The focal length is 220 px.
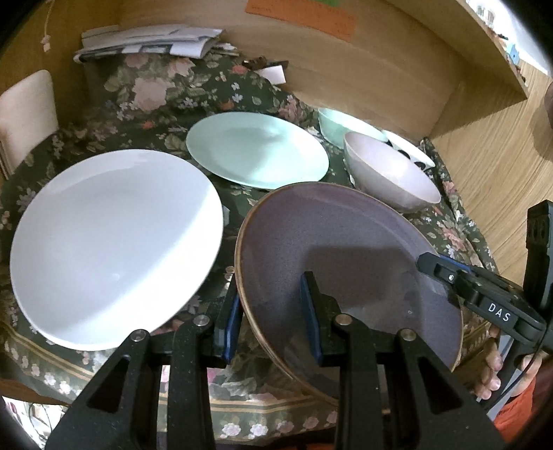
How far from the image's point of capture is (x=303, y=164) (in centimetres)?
27.7

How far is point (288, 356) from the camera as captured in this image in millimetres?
86

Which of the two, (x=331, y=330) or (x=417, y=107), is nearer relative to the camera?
(x=331, y=330)

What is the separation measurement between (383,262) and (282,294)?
0.340ft

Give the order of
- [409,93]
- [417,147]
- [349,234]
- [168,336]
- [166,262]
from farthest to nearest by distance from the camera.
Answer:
[417,147] → [409,93] → [349,234] → [166,262] → [168,336]

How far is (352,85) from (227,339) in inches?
19.19

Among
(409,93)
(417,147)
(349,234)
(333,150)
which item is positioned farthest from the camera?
(417,147)

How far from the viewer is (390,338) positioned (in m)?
0.070

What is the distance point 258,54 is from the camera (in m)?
0.315

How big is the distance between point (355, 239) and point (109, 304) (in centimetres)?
19.7

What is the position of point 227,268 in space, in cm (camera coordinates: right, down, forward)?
(-3.5, 3.1, 15.0)

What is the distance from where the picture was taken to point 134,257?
132 mm

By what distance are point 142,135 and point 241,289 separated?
0.860 ft

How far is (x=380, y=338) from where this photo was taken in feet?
0.231

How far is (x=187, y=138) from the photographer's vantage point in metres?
0.229

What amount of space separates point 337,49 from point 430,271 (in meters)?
0.417

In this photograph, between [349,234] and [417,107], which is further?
[417,107]

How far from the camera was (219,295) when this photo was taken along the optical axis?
0.444ft

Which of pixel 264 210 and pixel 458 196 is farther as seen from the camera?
pixel 458 196

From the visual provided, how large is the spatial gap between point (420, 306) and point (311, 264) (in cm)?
10.8

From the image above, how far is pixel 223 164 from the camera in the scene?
236mm

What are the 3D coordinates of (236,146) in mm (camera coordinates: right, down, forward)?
(-53, -104, 269)

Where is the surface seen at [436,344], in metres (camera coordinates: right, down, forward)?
(0.121, 0.090, 0.110)
